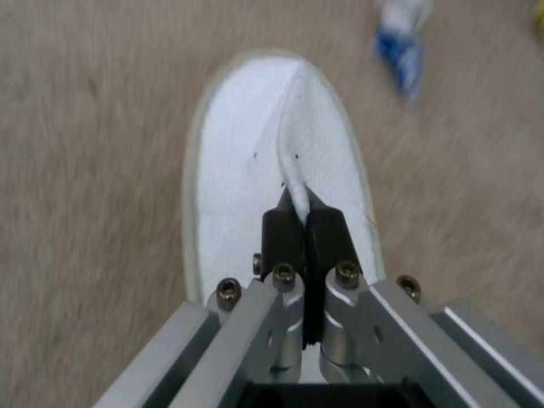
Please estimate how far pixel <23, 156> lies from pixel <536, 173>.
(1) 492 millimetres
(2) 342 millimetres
(1) 492 millimetres
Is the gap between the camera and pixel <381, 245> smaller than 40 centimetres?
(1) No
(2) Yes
(2) Yes
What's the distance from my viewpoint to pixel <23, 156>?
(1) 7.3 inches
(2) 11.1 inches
(1) 7.3 inches
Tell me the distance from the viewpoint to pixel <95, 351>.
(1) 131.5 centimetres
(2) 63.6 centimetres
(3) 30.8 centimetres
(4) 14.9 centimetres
(4) 14.9 centimetres
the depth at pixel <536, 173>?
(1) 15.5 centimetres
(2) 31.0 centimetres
(2) 31.0 centimetres
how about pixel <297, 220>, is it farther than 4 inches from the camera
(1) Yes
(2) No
(1) Yes
